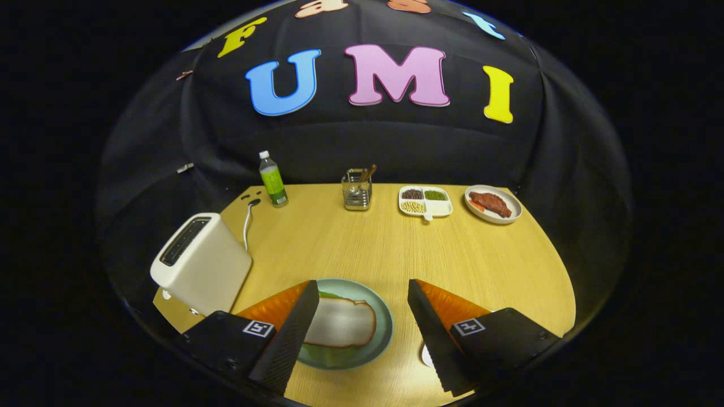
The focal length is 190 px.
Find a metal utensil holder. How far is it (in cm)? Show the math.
Pixel: (356, 191)
Opposite edges: (342, 189), (371, 189)
Apparent size = 371 - 342 = 29 px
True size: about 8.2 cm
Depth = focal length * true size / apparent size = 190 * 8.2 / 29 = 53.7 cm
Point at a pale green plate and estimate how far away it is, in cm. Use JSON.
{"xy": [386, 316], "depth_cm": 24.9}
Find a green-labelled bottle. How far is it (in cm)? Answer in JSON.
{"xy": [272, 180], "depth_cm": 53.6}
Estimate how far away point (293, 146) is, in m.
0.646
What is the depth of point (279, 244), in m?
0.433
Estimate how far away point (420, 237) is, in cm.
42.5
